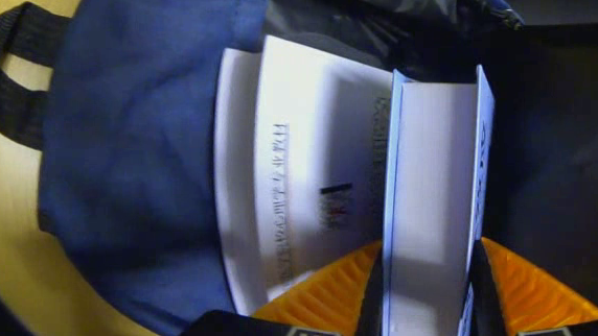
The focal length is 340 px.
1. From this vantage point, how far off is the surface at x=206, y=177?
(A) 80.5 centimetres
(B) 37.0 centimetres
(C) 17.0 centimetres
C
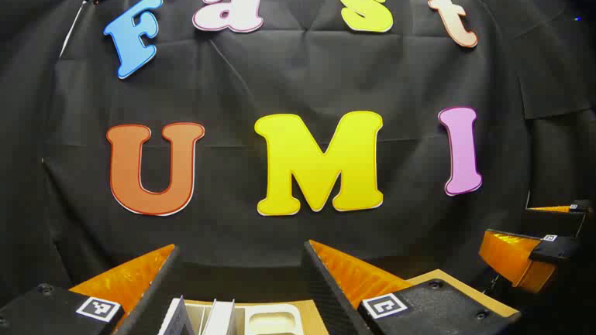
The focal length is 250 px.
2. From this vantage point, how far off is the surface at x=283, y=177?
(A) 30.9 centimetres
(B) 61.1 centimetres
B
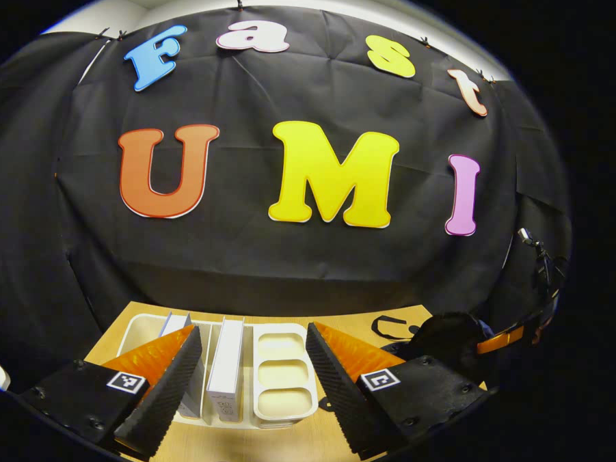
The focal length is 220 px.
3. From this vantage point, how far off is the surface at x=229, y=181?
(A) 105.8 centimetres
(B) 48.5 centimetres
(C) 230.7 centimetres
B
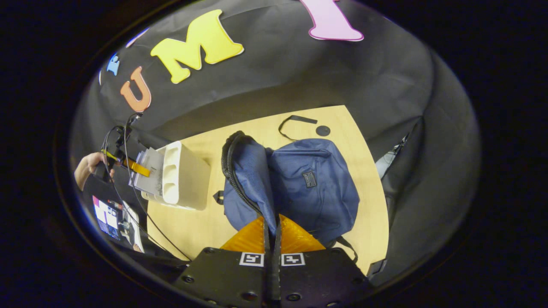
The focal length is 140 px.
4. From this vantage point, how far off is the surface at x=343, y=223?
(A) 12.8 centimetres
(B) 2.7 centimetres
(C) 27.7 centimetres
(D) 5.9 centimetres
C
